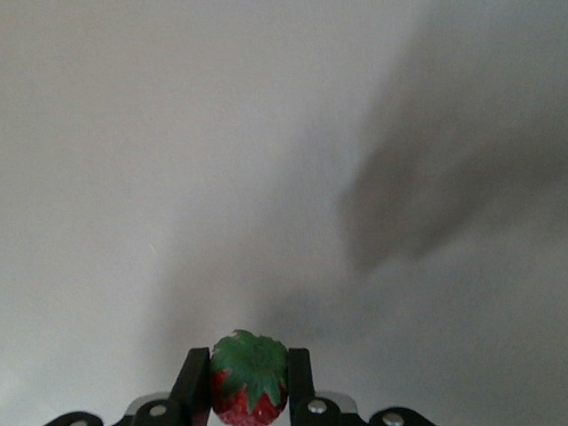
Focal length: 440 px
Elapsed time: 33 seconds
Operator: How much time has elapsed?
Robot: 33 seconds have elapsed.
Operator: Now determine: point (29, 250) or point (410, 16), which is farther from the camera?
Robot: point (29, 250)
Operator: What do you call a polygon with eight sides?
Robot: An octagon
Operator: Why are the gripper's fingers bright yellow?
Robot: They're black, not yellow.
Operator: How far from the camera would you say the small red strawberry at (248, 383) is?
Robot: roughly 14.6 centimeters
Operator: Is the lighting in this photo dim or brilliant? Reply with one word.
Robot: Dim
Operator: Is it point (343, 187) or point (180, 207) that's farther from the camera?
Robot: point (180, 207)
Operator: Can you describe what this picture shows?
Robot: A black gripper holds a red strawberry with a green leafy top in front of a plain grayish surface with soft shadows on it.
